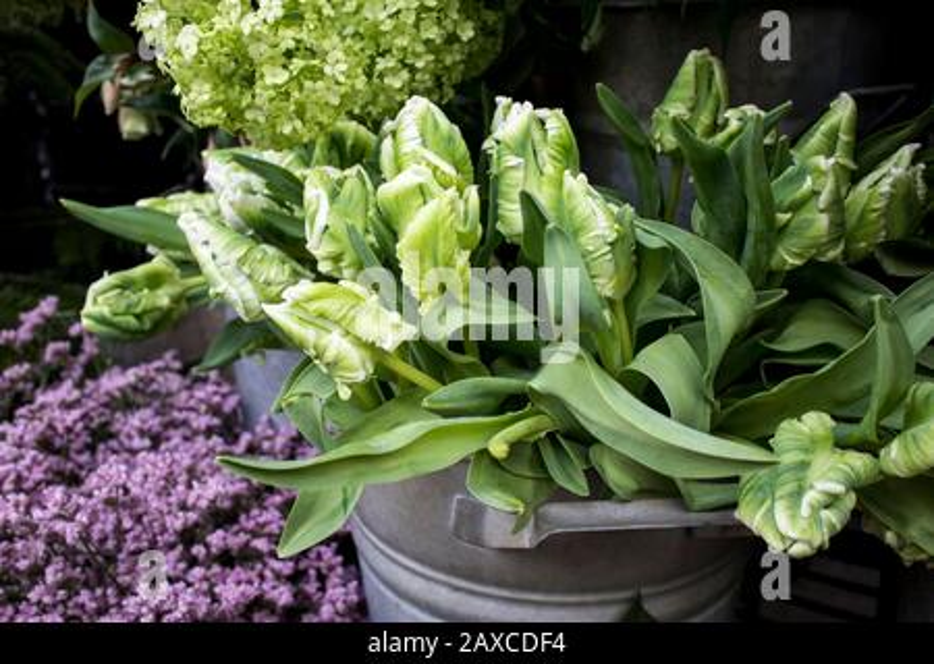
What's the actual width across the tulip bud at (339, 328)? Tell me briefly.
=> 5.5cm or so.
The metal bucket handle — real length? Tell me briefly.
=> Probably 18.6cm.
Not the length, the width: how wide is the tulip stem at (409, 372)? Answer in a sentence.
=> It's about 0.9cm across.
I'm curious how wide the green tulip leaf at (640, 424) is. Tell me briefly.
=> Close to 3.2cm.
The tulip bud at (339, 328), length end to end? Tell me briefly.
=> Around 8.5cm, longest side.
